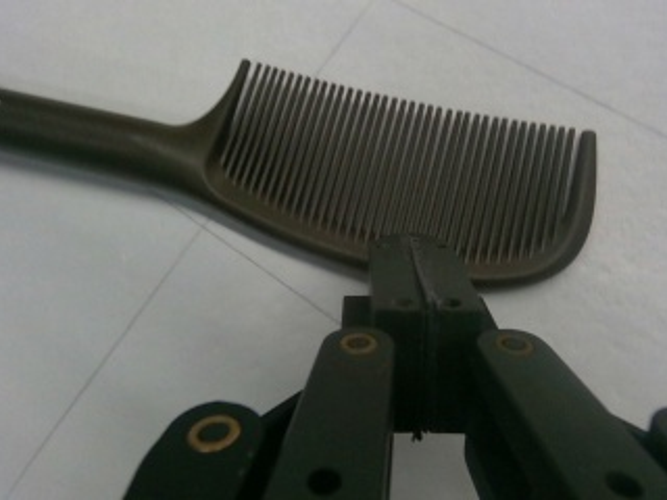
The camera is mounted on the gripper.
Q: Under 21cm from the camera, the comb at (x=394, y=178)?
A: yes
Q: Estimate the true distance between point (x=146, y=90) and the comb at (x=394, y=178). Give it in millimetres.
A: 87mm
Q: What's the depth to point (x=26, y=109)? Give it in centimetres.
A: 13.4cm
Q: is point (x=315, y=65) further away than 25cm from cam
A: no
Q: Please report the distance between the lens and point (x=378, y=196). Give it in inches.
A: 5.0in
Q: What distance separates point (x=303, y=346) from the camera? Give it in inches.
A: 5.0in
